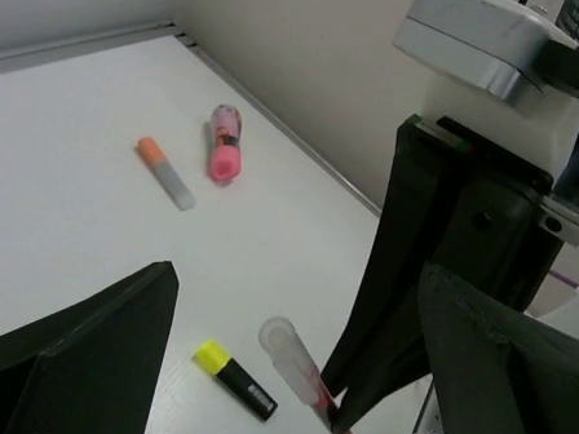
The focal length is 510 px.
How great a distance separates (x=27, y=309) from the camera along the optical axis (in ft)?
1.637

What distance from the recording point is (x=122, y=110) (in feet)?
2.418

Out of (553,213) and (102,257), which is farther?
(102,257)

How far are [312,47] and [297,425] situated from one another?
626mm

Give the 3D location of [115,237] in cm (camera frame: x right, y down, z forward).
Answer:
(-20.1, 2.3, 59.9)

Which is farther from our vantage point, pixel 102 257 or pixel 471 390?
pixel 102 257

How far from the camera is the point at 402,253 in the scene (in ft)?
0.655

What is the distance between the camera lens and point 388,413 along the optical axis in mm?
628

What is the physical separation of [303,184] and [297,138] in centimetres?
11.7

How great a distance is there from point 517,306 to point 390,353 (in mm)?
57

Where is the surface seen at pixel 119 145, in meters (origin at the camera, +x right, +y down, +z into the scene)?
(-0.228, -0.097, 0.692)

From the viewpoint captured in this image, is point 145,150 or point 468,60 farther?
point 145,150

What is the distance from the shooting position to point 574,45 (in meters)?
0.136

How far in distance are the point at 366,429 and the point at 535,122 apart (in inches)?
20.48

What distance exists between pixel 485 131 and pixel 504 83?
0.051 meters

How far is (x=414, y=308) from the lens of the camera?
0.659 feet

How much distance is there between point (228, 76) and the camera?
0.939 m

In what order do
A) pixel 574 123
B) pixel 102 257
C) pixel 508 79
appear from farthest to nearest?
1. pixel 102 257
2. pixel 574 123
3. pixel 508 79

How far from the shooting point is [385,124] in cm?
88.5

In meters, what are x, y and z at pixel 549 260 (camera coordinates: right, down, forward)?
(0.105, 0.017, 0.198)

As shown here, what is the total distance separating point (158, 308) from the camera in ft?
0.451

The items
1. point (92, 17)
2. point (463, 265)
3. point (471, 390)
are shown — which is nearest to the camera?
point (471, 390)

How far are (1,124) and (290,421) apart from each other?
0.486m
